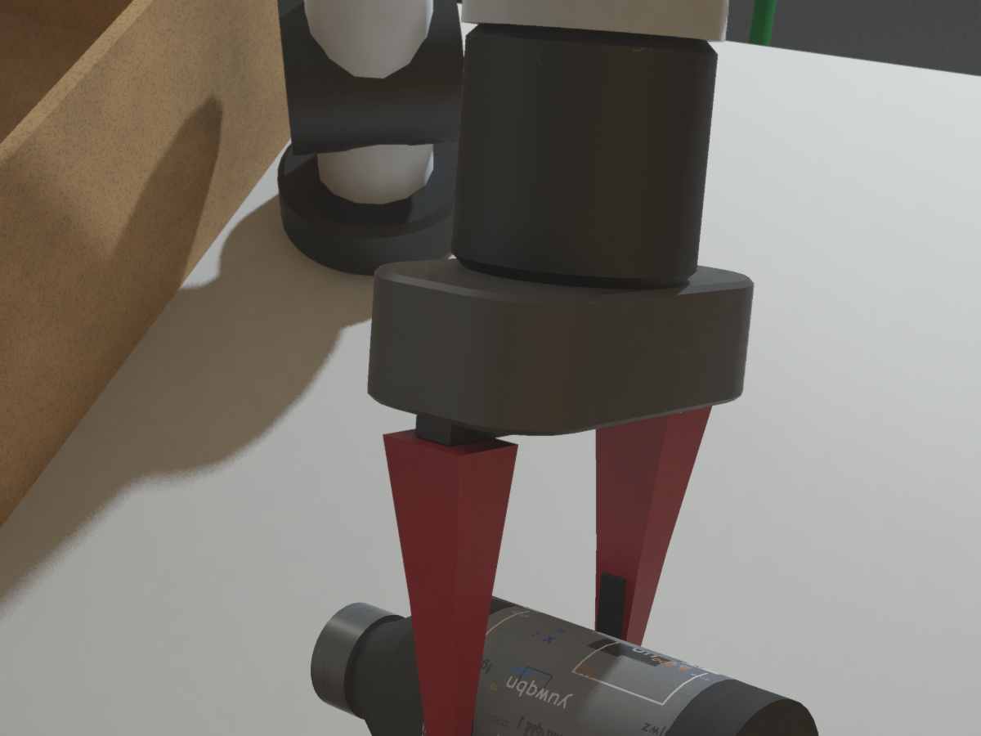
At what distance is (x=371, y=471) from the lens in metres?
0.801

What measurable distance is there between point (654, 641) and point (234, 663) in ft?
0.607

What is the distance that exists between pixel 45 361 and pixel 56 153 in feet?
0.332

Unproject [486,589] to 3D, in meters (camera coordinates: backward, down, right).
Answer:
(-0.388, 0.052, -0.001)

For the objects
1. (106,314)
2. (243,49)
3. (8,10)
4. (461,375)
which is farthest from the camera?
(8,10)

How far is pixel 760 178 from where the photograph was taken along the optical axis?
37.41 inches

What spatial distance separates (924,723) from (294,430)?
0.324m

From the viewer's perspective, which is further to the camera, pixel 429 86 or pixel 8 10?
pixel 8 10

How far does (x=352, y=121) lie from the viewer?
82.4 centimetres

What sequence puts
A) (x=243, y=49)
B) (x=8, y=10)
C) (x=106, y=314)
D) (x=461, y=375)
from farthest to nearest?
(x=8, y=10) > (x=243, y=49) > (x=106, y=314) > (x=461, y=375)

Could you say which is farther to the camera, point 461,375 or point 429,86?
point 429,86

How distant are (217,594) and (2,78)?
0.407 meters

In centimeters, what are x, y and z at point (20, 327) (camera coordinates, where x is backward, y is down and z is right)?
(-74.1, -1.8, -20.9)

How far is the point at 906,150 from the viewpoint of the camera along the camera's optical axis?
969 millimetres

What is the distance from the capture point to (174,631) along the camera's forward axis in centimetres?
73.8

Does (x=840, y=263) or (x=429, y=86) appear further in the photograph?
(x=840, y=263)

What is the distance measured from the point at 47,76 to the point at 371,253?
26.6 cm

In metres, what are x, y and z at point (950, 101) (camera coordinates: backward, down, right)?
(-1.000, -0.160, 0.276)

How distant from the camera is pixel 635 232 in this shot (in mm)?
375

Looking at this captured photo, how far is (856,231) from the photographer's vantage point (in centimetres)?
92.1

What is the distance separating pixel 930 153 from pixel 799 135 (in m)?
0.076

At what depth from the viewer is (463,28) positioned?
41.08 inches

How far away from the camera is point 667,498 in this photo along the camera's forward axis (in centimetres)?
43.8
